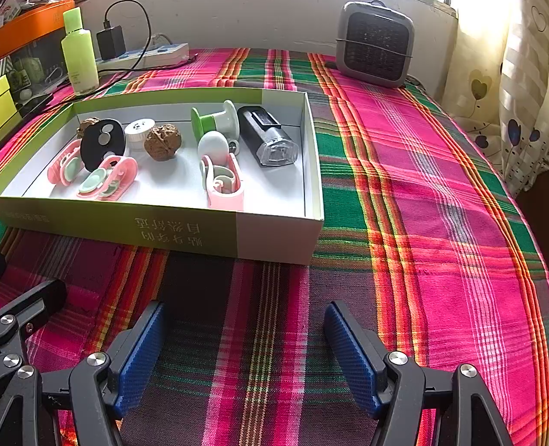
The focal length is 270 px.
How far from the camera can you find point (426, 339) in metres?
0.113

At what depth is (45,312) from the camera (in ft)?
0.279

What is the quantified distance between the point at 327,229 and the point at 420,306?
0.071 metres

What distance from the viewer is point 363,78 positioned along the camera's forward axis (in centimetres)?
35.9

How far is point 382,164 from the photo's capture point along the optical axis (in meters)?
0.207

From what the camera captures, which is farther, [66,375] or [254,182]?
[254,182]

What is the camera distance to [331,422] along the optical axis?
0.288 feet

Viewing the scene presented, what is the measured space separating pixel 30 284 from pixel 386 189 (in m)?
0.252

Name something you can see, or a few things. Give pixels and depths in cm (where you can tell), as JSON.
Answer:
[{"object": "green-and-white spool", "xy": [215, 120], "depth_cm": 18.3}, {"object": "dark clear-ended gadget", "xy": [268, 138]}, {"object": "small heater", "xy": [374, 45], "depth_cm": 31.2}, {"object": "plaid cloth", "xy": [419, 207], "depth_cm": 17.6}]

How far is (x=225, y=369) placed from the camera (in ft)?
0.330

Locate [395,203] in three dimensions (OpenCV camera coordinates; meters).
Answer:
(0.087, -0.014, 0.176)

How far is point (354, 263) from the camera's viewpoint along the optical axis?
5.57 inches

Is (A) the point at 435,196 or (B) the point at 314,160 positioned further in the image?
(A) the point at 435,196

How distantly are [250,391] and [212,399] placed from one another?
16 millimetres

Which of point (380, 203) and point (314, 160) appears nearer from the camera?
point (314, 160)

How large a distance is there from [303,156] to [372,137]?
0.089 metres

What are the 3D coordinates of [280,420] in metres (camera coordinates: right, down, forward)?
(0.005, 0.081, 0.088)

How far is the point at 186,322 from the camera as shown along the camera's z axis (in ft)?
0.370
